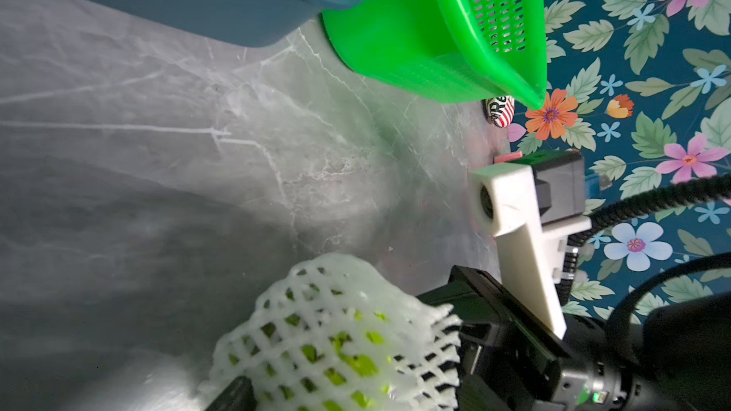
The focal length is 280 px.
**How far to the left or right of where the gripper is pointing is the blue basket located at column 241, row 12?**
0.048 meters to the left

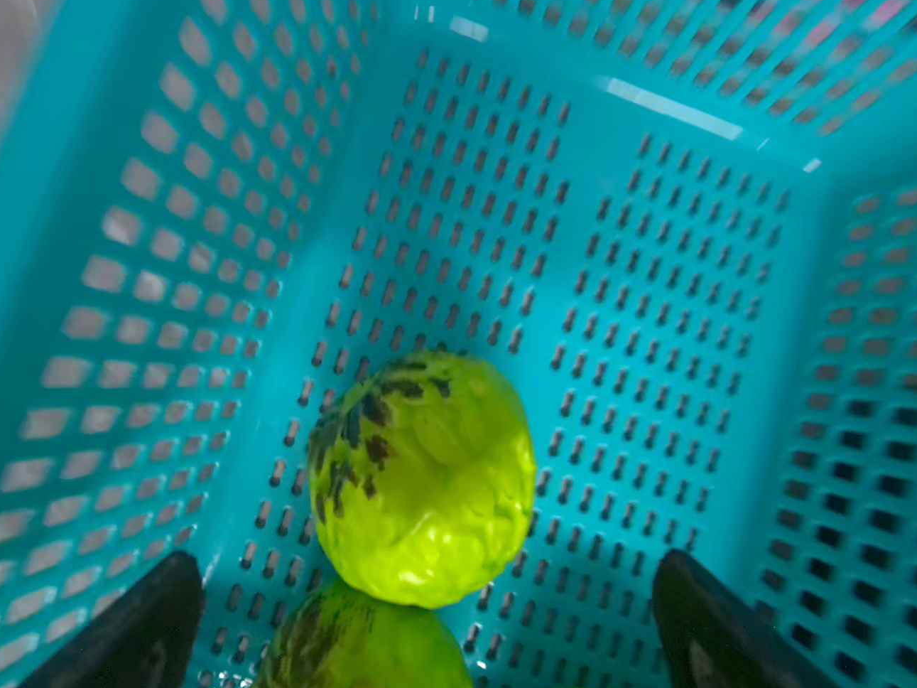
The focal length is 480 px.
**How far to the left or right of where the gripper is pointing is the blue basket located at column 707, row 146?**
0.112 meters to the right

